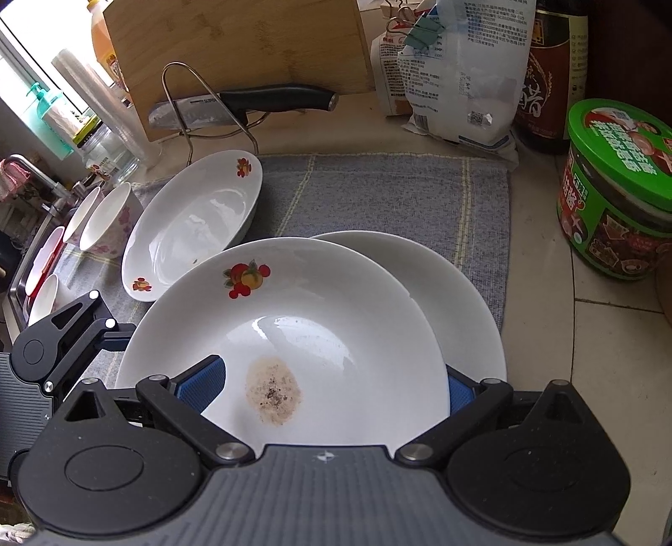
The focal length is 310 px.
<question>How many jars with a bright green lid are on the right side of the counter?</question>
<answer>Just one</answer>
<question>Check which of the wooden board seen at (234, 46) and the spot at (536, 342) is farther from the camera. Reply in plain English.</question>
<answer>Between the wooden board seen at (234, 46) and the spot at (536, 342), the one lying at greater depth is the wooden board seen at (234, 46).</answer>
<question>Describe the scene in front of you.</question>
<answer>I'm at a kitchen counter, with my gripper around a white dish that has a fruit design and a brownish mark on it. More white dishes and some bowls sit on a grey cloth, with a sink off to the left. Behind them are a cutting board, a black-handled knife, and some packages and jars.</answer>
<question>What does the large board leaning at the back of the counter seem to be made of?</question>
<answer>Wood or bamboo</answer>
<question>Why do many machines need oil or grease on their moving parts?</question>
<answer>Lubrication reduces friction, so the parts move smoothly and wear out more slowly.</answer>
